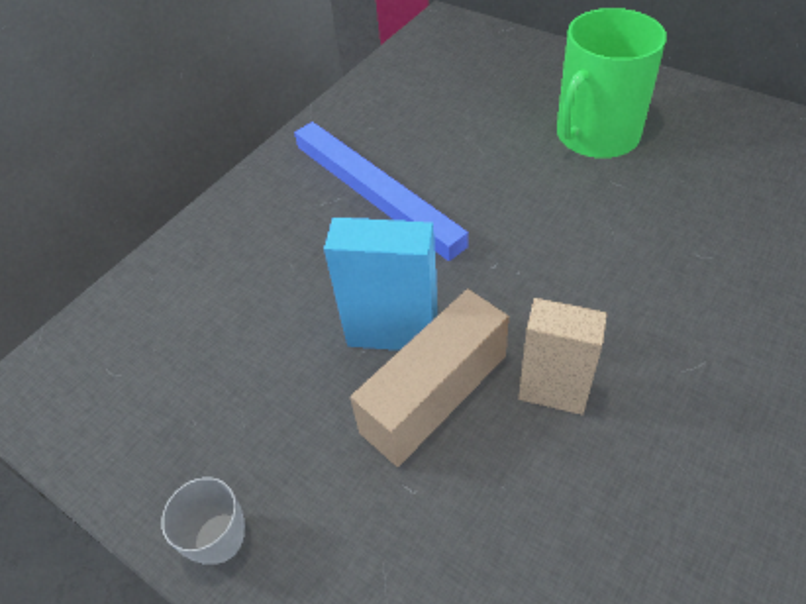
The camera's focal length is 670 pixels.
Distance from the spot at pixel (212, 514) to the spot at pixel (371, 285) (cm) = 20
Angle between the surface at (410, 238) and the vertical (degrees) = 90
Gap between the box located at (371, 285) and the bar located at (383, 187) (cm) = 7
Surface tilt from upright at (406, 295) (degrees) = 0
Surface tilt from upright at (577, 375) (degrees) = 0
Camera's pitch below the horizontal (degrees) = 53
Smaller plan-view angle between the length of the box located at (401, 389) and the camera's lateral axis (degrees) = 46
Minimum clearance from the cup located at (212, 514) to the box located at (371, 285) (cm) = 16
